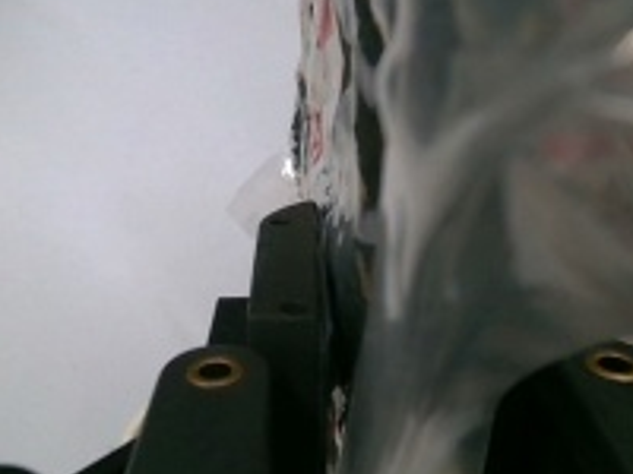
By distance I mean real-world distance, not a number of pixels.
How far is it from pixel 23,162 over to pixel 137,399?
16.0 cm
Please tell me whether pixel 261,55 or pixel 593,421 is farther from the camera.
pixel 261,55
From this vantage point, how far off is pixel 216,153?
40.9 cm
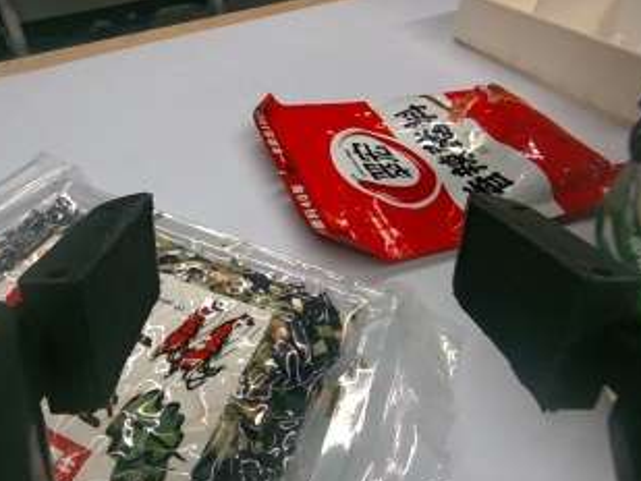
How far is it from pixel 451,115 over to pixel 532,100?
10.7 cm
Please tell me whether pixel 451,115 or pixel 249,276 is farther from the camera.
pixel 451,115
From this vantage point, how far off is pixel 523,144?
31.1 cm
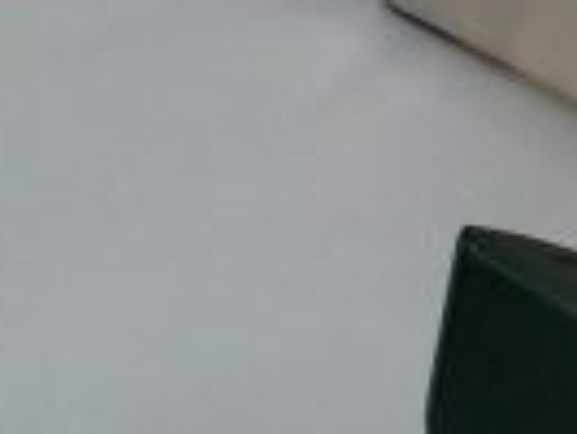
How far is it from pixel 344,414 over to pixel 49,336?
9.3 cm
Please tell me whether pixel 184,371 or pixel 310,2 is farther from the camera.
pixel 310,2
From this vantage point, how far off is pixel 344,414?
28.8 cm
